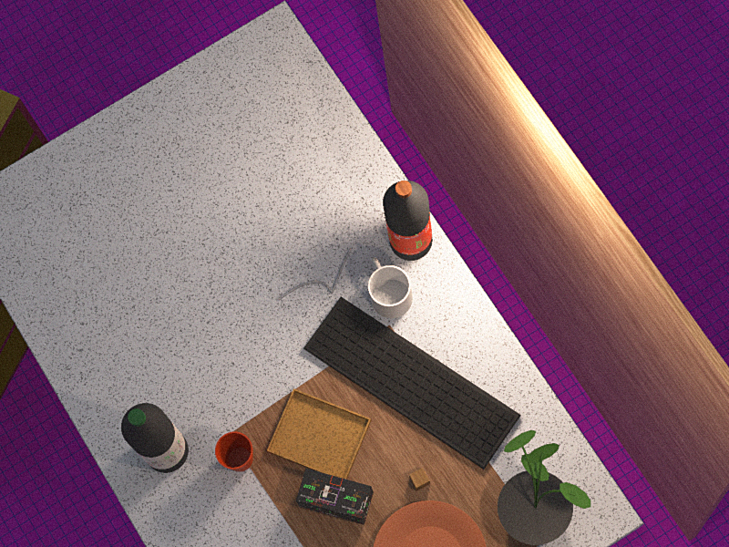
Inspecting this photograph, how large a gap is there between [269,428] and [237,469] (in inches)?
4.82

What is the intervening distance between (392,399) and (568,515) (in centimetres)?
43.1

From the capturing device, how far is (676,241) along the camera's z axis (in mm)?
4525

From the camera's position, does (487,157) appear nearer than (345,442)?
No

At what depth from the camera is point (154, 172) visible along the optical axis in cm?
367.7

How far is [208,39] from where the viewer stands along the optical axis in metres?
4.79

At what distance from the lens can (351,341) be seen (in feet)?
11.56

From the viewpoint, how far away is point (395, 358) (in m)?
3.51

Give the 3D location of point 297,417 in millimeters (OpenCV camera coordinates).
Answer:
(-133, 286, 3495)

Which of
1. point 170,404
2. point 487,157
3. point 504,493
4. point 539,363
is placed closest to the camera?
point 504,493

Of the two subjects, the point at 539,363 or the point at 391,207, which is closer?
the point at 391,207

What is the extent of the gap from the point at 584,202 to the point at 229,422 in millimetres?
827

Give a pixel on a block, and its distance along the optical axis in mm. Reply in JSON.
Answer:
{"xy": [419, 479], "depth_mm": 3414}

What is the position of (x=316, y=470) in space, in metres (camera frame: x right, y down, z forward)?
(-0.094, 0.386, 3.453)

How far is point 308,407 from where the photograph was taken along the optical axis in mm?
3500

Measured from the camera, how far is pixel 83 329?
3586 mm

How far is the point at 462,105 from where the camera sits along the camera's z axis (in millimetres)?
3836

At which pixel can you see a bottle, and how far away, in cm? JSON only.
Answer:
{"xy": [154, 438], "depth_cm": 325.2}

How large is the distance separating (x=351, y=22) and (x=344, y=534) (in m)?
1.80
